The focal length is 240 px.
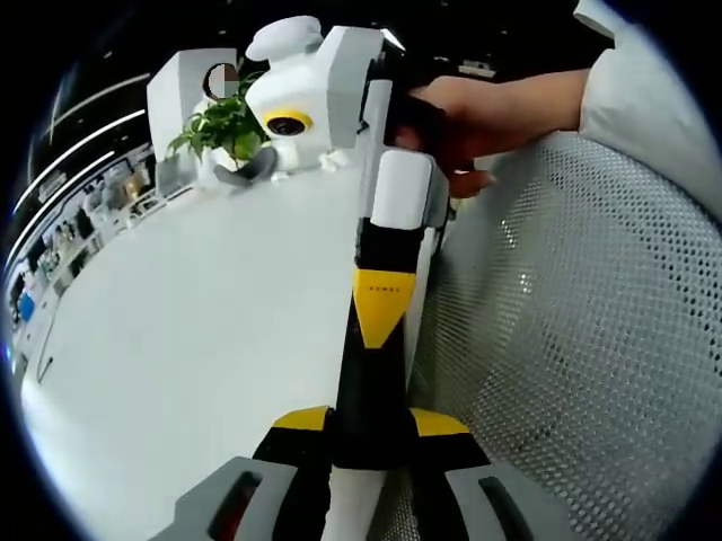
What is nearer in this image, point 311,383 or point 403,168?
point 403,168

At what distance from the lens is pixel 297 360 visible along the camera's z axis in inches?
6.03

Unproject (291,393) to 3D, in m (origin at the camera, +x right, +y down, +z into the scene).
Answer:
(-0.052, 0.065, 0.134)

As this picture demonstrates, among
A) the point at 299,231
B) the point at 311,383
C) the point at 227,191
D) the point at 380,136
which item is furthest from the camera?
the point at 227,191

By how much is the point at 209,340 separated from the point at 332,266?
13.5cm

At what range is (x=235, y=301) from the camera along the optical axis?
19.8 centimetres

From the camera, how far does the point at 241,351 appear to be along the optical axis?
157mm

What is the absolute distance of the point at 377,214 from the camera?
0.279ft

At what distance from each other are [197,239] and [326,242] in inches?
9.56

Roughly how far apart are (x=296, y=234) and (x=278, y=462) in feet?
0.872

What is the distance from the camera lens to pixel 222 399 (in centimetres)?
12.7

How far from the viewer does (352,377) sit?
0.350 feet

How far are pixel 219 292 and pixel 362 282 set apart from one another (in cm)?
18.9

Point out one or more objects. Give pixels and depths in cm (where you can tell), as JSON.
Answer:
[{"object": "small plant", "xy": [220, 130], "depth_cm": 40.7}, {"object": "white mesh chair", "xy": [587, 338]}, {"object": "black remote", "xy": [363, 383], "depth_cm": 10.3}, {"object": "white tabletop", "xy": [192, 338], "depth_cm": 16.4}]

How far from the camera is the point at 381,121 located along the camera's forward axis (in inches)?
2.89

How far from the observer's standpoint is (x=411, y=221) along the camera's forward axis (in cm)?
8.6

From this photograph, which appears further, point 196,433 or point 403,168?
point 196,433

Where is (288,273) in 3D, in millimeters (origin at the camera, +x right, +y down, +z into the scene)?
(-85, -17, 225)
